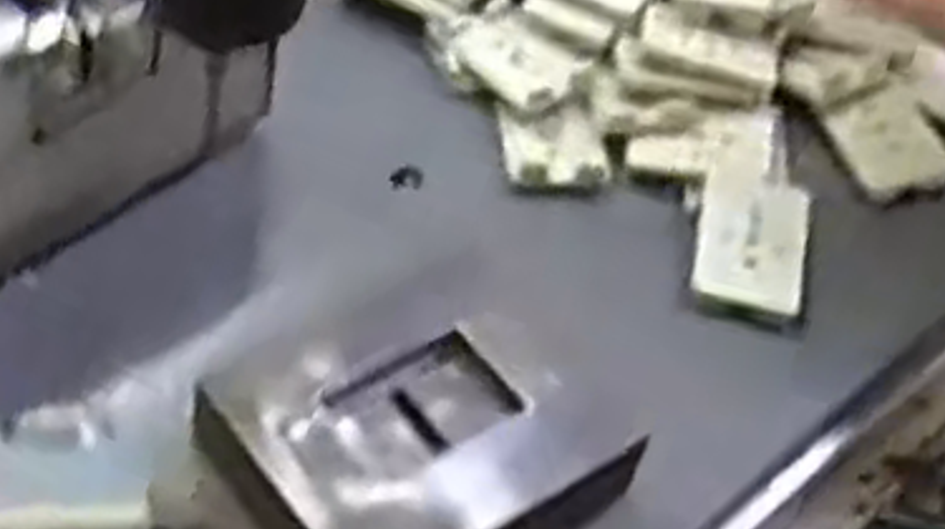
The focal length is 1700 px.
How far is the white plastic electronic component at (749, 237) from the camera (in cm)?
44.2
